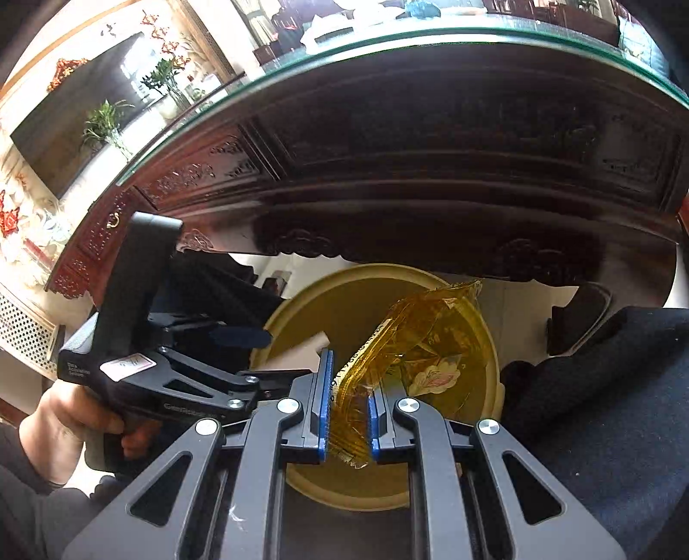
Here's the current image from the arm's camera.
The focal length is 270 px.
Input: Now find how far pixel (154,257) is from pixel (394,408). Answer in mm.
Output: From pixel (394,408) to pixel (154,257) it is 127 mm.
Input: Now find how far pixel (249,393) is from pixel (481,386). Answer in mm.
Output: From pixel (481,386) to pixel (249,393) it is 201 mm.
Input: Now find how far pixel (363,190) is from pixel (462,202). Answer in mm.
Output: From pixel (462,202) to pixel (363,190) it is 101 mm.
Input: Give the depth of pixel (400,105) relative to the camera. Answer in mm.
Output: Pixel (400,105) has a depth from the camera of 166 mm.
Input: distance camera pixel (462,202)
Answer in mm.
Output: The z-distance from the camera to pixel (462,202) is 218 mm.
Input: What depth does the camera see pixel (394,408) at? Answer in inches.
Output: Pixel (394,408) is at a depth of 3.1 in.
